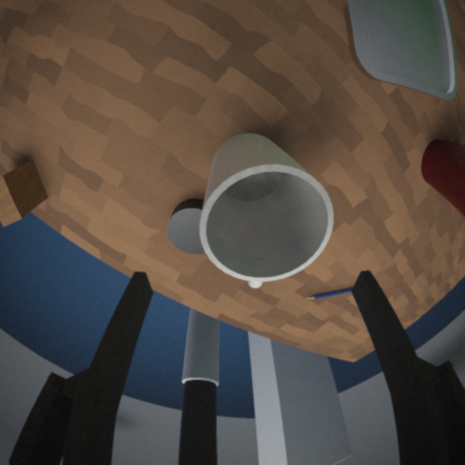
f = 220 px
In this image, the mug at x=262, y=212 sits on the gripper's right.
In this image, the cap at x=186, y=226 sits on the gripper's left.
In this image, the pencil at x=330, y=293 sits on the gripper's right.
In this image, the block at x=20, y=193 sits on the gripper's left.
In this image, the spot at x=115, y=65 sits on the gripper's left.
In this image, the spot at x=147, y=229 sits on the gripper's left.
